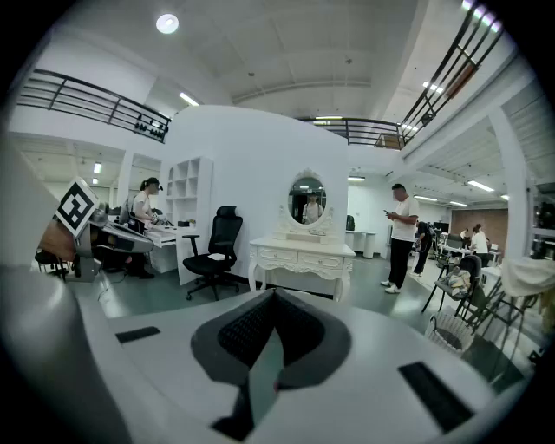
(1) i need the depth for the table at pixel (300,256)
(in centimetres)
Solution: About 113.9 centimetres.
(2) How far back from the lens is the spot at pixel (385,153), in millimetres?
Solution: Around 2310 millimetres.
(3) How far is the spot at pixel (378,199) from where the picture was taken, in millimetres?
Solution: Somewhere near 3435 millimetres.
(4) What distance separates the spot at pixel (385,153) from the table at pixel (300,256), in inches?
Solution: Best guess: 128.2 inches.
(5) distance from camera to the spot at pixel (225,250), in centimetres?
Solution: Depth: 134.3 centimetres.
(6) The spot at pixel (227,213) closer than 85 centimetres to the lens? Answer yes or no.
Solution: No
